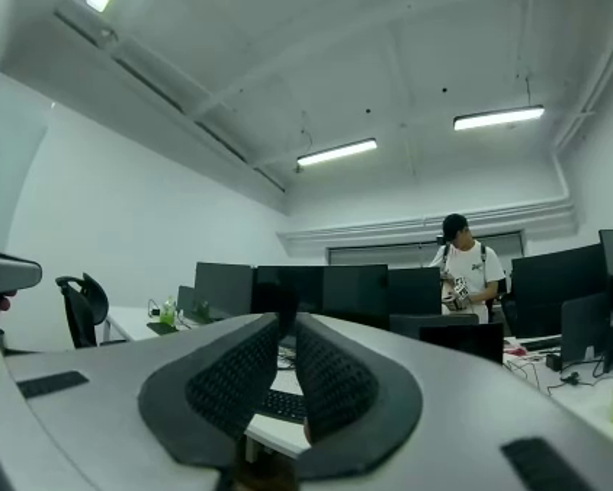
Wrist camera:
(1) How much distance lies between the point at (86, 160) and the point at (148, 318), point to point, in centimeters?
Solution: Best guess: 175.1 cm.
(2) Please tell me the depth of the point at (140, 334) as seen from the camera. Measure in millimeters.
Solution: The camera is 1002 mm from the point at (140, 334).
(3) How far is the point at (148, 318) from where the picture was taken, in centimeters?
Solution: That's 135.3 cm.
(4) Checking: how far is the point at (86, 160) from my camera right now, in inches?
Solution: Looks like 58.5 in.
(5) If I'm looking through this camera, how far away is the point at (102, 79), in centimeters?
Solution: 149.1 cm.
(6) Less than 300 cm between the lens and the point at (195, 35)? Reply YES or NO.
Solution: YES.
